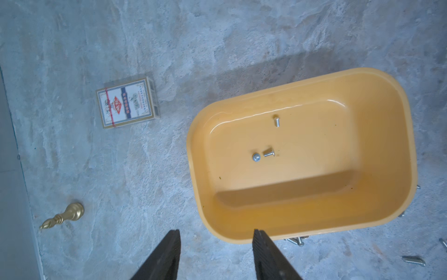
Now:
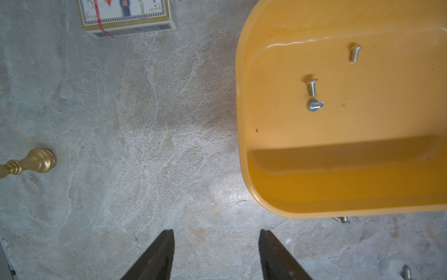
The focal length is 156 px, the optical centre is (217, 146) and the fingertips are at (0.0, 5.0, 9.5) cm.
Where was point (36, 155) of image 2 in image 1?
[72, 208]
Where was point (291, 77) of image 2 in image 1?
[238, 140]
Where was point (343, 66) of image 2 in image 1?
[272, 130]
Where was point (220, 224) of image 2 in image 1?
[202, 252]
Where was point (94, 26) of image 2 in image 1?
[110, 126]
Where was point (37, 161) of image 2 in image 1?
[72, 213]
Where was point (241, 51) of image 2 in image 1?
[189, 136]
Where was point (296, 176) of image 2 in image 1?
[252, 209]
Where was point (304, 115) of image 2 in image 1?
[251, 164]
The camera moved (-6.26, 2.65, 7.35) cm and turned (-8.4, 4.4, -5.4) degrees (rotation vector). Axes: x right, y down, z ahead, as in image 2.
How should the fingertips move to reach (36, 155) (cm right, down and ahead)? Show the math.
In image 1: (72, 208)
Lens distortion: small, but non-square pixels can throw off triangulation
Depth ≈ 18.1 cm
Right of the camera ≈ -21.0 cm
Down from the camera ≈ 0.8 cm
Offset = (right, down, depth) − fingertips = (-21.0, 0.8, 18.1) − (0.0, 5.0, 9.5) = (-21.0, -4.2, 8.6) cm
Between the fingers? no
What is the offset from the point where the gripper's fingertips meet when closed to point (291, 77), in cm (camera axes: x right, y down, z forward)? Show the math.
In image 1: (238, 140)
Lens distortion: small
With the camera's turn undone = (238, 140) rotated by (8.4, -4.4, 5.4) degrees = (228, 118)
Shift in x = 228 − 291 = -63 px
Pixels from centre = 228 − 217 = 11 px
Depth = (focal length × move right − pixels from centre × move ahead) ÷ shift = (156 × (-6.26) − 11 × 7.35) ÷ (-63) = (-976.56 − 80.85) ÷ (-63) = -1057.41 ÷ (-63) = 16.8 cm
Right of the camera ≈ 8.0 cm
Down from the camera ≈ -7.0 cm
Offset = (right, down, depth) − fingertips = (8.0, -7.0, 16.8) − (0.0, 5.0, 9.5) = (8.0, -12.0, 7.3) cm
Between the fingers? no
